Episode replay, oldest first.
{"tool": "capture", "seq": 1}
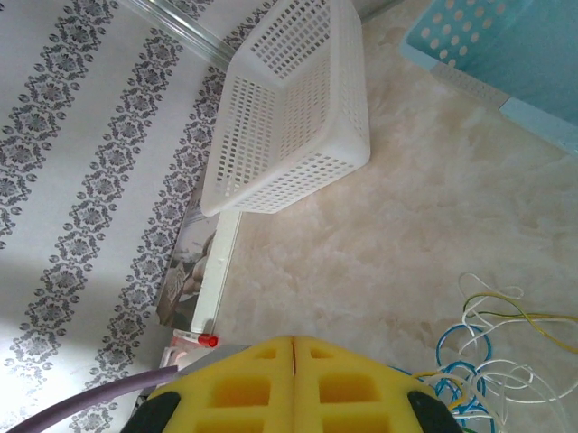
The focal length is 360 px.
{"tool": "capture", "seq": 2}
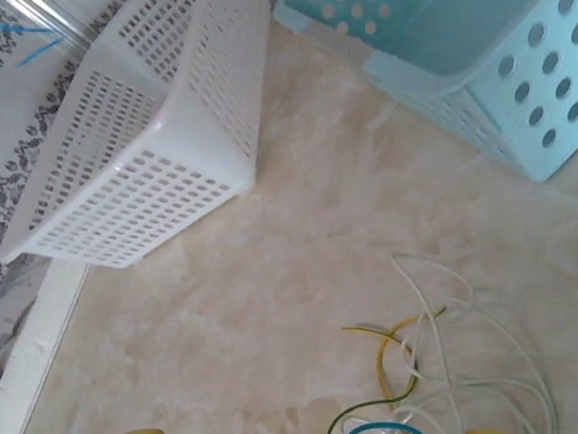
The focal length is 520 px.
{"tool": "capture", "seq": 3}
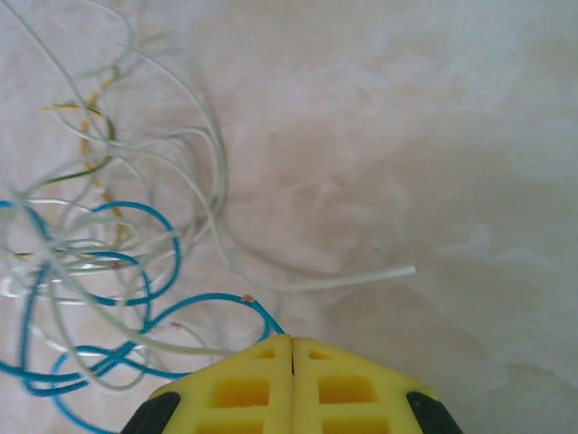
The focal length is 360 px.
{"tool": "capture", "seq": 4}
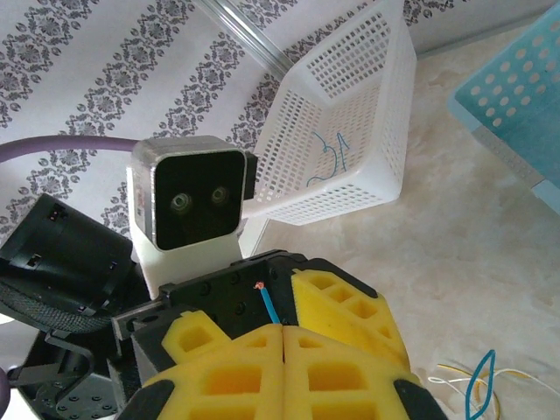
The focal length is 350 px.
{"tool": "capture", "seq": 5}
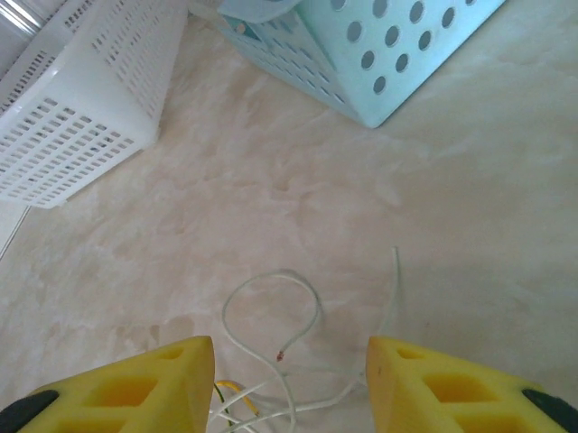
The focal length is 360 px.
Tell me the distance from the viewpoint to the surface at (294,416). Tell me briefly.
Approximately 13.9 centimeters.
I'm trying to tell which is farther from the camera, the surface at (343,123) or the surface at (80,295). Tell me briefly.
I'd go with the surface at (80,295).
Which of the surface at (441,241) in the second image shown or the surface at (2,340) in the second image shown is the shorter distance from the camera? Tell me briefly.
The closer one is the surface at (441,241) in the second image shown.
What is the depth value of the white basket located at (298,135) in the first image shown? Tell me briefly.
56.5 centimeters from the camera.
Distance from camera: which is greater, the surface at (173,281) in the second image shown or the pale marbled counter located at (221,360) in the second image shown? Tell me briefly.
The surface at (173,281) in the second image shown is further.
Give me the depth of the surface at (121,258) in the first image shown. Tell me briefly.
The camera is 68.1 centimeters from the surface at (121,258) in the first image shown.
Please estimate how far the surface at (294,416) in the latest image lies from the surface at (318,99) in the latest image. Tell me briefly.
My estimate is 18.4 centimeters.
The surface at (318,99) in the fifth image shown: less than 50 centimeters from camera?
yep
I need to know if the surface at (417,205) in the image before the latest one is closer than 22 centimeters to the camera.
nope
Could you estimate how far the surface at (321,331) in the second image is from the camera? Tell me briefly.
The depth is 29.0 centimeters.
